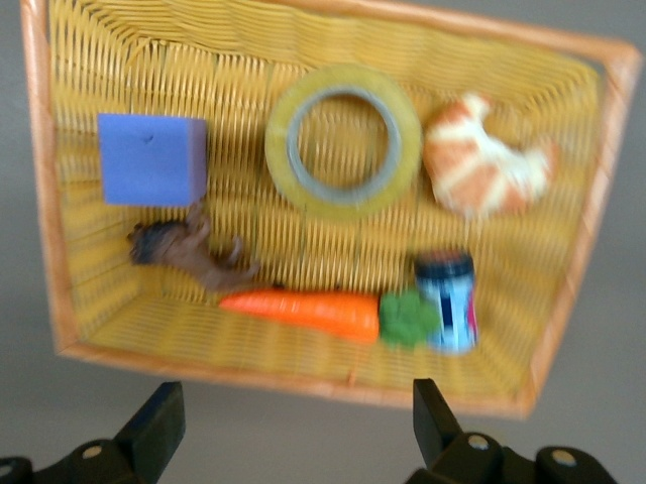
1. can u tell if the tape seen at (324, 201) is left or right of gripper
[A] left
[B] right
B
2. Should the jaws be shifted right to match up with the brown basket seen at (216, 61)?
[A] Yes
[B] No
B
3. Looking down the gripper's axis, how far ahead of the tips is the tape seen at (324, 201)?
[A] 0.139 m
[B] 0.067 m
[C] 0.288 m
A
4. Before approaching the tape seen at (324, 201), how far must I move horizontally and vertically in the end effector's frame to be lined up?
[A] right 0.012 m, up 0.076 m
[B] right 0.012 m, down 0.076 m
A
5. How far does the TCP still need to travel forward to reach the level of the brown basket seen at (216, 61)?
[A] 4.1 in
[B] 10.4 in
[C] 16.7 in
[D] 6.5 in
D
